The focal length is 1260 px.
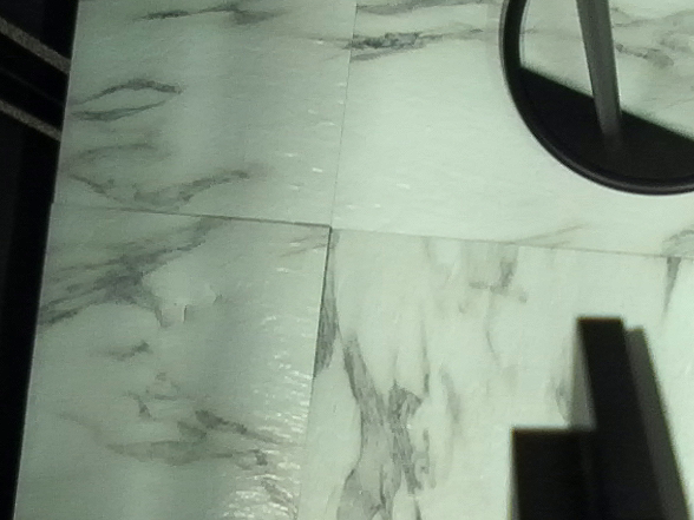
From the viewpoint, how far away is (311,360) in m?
0.675

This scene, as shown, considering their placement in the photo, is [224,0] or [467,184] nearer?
[467,184]

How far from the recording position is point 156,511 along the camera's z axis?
0.681 metres

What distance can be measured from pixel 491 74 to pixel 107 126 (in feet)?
0.684

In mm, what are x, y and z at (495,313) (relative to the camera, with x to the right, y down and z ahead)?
(75, 27, 655)

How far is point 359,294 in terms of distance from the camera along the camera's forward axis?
0.674 m

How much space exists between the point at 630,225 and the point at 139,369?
267mm

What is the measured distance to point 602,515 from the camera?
0.112 metres

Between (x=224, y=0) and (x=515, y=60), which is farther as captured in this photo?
(x=224, y=0)

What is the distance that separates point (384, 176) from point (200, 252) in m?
0.106

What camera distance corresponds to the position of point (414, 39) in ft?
2.263

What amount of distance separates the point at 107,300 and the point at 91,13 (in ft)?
0.516

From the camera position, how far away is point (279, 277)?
0.686 metres

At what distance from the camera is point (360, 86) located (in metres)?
0.693

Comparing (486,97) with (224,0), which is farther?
(224,0)

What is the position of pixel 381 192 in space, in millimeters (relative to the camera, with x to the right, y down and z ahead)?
(19, -34, 680)

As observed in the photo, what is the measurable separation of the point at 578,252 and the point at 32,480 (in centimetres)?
31.2

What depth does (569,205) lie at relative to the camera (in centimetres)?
65.5

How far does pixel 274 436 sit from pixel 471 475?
0.344 ft

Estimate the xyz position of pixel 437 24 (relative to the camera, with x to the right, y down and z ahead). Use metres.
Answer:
(0.048, -0.122, 0.688)

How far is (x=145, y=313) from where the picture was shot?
2.298ft
